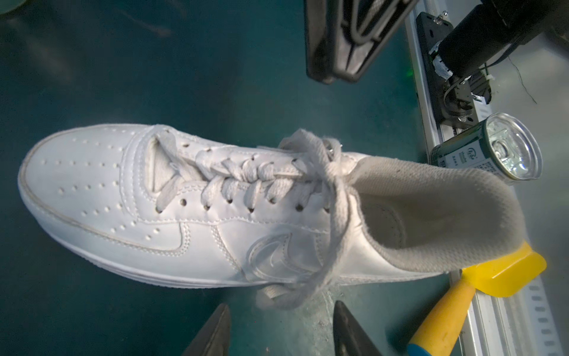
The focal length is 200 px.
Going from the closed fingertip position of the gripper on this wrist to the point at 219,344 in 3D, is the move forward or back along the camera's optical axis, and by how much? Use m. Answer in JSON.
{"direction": "back", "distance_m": 0.018}

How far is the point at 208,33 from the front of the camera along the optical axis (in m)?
0.22

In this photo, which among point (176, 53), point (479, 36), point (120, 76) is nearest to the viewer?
point (120, 76)

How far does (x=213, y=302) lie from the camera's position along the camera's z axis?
15.6 cm

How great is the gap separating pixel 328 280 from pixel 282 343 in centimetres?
10.8

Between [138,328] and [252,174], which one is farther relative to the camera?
[138,328]

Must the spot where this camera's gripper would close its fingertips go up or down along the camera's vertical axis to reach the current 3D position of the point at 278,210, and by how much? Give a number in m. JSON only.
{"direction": "up", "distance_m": 0.044}

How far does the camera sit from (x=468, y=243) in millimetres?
109

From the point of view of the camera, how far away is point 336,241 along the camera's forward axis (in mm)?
87

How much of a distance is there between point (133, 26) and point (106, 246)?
0.694ft

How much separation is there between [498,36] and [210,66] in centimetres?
33.5

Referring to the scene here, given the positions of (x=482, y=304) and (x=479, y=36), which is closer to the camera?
(x=482, y=304)

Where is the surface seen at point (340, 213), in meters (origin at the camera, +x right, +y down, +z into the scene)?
(0.025, 0.007, 0.085)

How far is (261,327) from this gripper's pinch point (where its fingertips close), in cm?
8.2

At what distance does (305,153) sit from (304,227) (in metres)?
0.03

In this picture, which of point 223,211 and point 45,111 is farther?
point 45,111

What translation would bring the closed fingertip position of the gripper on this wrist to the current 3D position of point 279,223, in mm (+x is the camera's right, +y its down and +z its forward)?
(0, -38, 7)

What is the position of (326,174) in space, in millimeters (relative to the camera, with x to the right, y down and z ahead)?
(19, -8, 86)

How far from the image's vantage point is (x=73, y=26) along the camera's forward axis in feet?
0.61

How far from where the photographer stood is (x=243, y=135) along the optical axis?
200 mm

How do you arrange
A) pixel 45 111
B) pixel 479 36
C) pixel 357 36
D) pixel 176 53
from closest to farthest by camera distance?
pixel 357 36 < pixel 45 111 < pixel 176 53 < pixel 479 36

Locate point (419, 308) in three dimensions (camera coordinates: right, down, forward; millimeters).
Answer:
(139, 105, 200)

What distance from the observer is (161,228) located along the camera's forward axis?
10.8 cm

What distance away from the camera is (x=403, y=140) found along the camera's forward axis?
254 millimetres

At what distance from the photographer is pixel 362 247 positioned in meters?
0.09

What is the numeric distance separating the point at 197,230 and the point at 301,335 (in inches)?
4.85

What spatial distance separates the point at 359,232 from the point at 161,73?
0.22 metres
